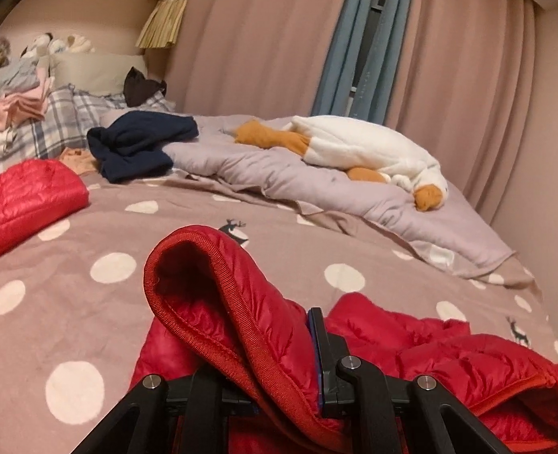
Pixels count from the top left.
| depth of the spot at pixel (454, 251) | 488 mm |
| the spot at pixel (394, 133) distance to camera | 730 mm |
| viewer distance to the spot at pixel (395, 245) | 476 mm |
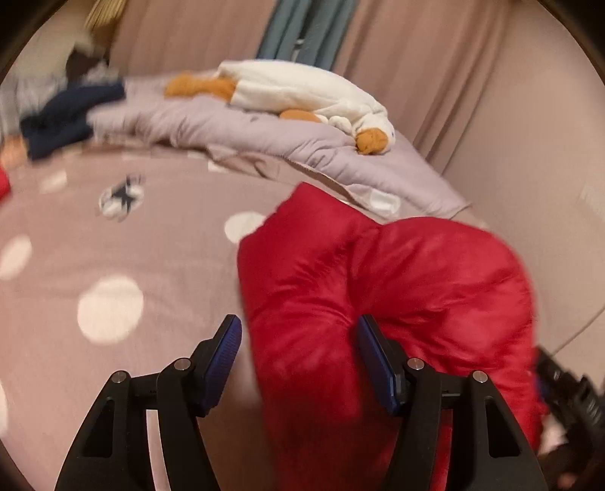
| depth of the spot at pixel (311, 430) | 93 mm |
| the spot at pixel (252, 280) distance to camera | 168 mm |
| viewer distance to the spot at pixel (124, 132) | 358 mm |
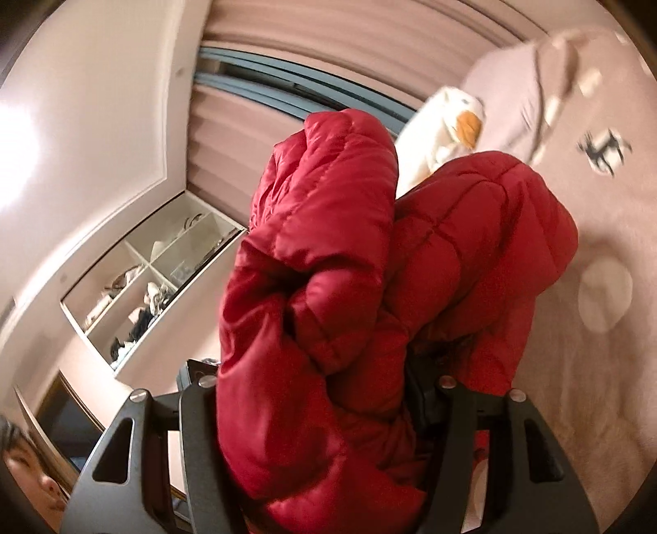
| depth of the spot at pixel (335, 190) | 78 mm |
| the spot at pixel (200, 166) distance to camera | 1961 mm |
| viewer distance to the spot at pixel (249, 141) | 1645 mm |
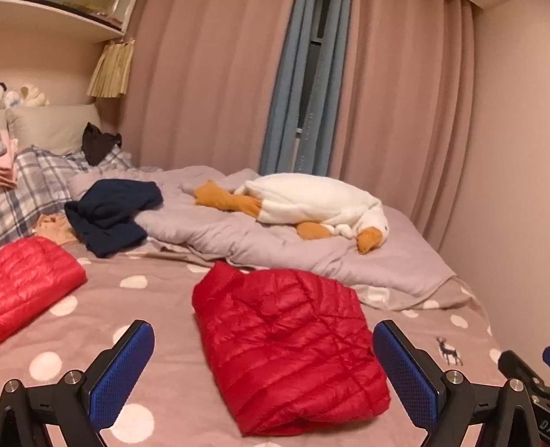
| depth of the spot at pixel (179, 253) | 713 mm |
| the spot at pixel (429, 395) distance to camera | 57 mm |
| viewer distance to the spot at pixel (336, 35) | 1188 mm |
